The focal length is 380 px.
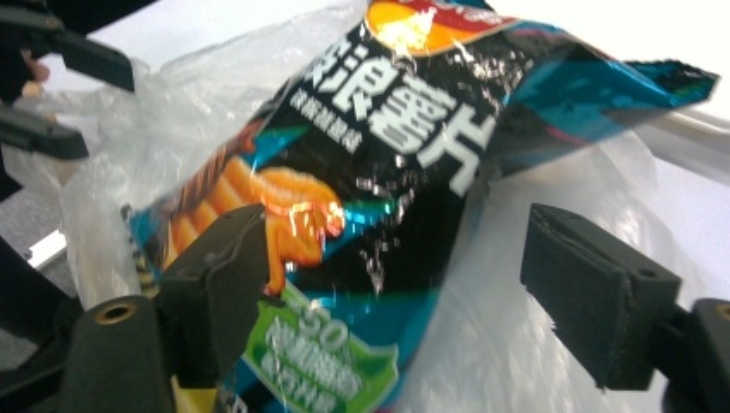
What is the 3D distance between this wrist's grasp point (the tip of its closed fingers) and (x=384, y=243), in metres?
0.007

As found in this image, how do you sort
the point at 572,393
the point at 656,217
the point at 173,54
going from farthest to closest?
the point at 173,54 → the point at 656,217 → the point at 572,393

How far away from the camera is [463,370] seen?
150 mm

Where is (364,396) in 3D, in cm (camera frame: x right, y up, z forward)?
(0.0, -6.2, 12.0)

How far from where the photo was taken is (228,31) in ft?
1.107

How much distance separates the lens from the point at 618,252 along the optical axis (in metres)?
0.072

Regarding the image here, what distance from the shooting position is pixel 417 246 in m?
0.117

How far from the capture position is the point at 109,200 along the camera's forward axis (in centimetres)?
22.1

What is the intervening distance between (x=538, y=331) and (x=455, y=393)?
1.64 inches

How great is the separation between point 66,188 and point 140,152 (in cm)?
5.1

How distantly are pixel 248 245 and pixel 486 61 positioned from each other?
9.6 centimetres

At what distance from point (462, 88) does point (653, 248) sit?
0.396 feet

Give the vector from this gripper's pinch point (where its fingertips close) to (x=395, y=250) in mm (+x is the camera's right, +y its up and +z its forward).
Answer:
(1, -7, 4)

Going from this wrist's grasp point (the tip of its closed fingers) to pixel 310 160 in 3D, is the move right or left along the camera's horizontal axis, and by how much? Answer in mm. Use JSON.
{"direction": "left", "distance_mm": 27}

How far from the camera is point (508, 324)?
0.154 m

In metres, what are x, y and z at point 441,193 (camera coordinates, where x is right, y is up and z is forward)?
(0.024, 0.004, 0.116)

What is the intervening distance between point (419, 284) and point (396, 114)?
5.6cm

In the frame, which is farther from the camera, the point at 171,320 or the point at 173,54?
the point at 173,54

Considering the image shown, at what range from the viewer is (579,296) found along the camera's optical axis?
0.246 feet

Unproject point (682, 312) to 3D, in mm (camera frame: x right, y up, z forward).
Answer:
(54, -18, 63)

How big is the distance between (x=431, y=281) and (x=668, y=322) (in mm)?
63

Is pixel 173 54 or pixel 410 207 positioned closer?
pixel 410 207

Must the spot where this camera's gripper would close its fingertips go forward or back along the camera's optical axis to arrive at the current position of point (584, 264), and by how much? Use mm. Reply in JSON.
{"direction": "back", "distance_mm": 39}

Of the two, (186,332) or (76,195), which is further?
(76,195)

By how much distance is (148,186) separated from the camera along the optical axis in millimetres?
223

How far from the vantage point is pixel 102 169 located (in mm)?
236

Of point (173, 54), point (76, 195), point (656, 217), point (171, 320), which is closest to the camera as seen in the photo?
point (171, 320)
